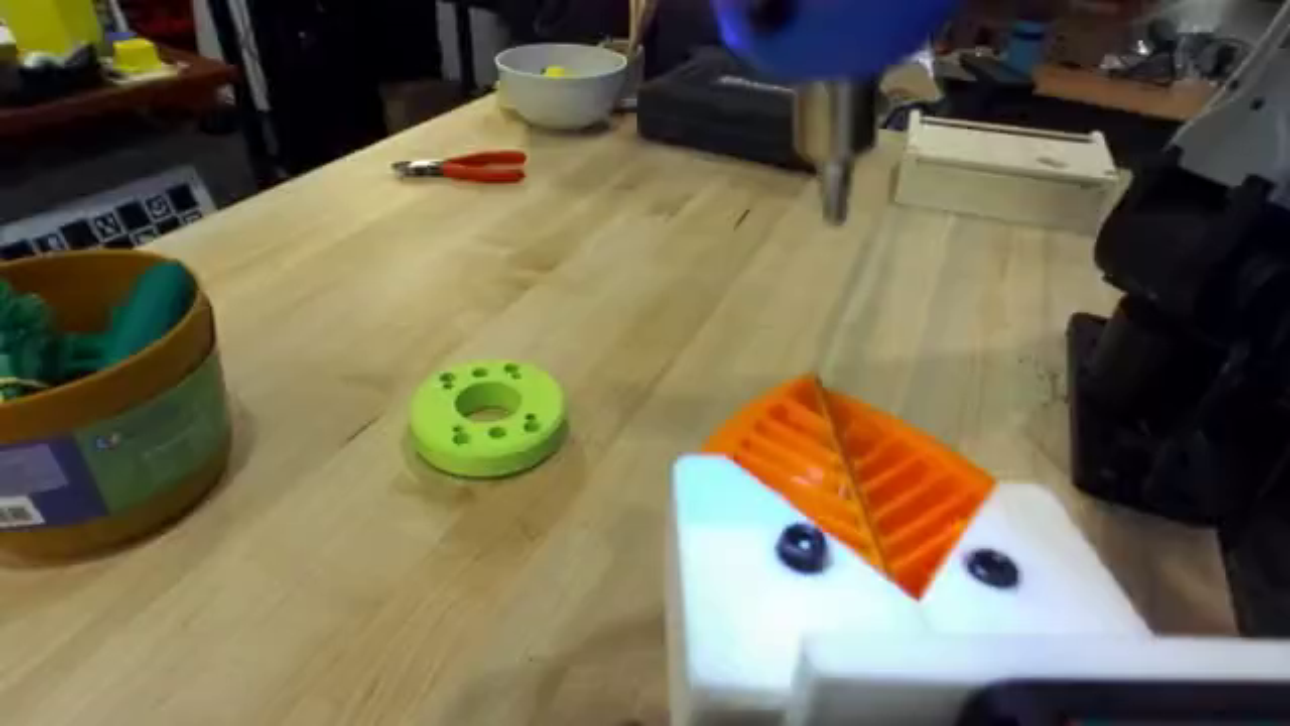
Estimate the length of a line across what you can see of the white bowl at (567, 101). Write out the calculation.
Actual size ≈ 13.5 cm
Edge pixels: (500, 87), (619, 87)
Size in the image = 619 − 500 = 119 px
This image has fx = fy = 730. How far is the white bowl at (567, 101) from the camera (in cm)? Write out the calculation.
Distance from the camera = focal length × actual size / size in the image = 730 × 13.5 / 119 = 82.8 cm
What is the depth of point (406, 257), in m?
0.60
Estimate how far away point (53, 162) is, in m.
1.42
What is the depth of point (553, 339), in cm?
51.3
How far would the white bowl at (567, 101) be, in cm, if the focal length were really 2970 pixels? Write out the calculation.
Distance from the camera = focal length × actual size / size in the image = 2970 × 13.5 / 119 = 336.9 cm
